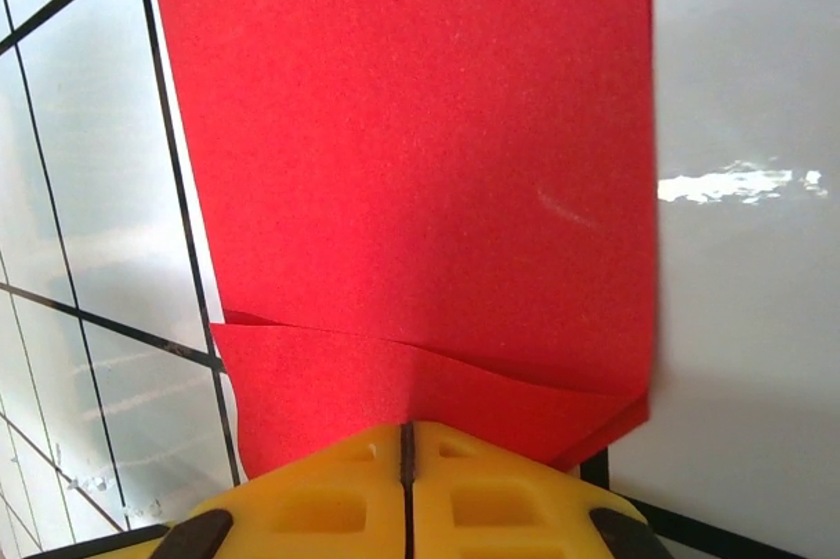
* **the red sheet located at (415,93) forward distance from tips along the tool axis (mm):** 12
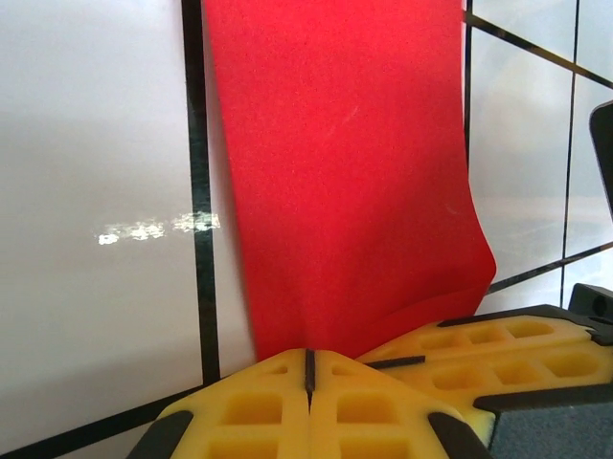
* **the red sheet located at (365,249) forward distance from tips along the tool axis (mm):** 25
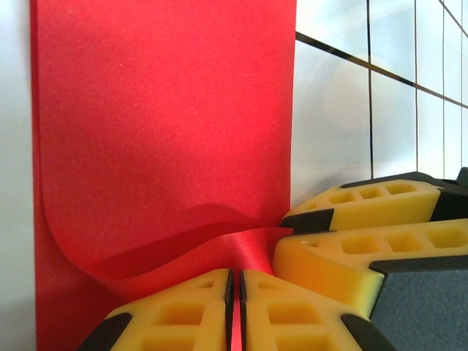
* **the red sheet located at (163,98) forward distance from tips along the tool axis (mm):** 20
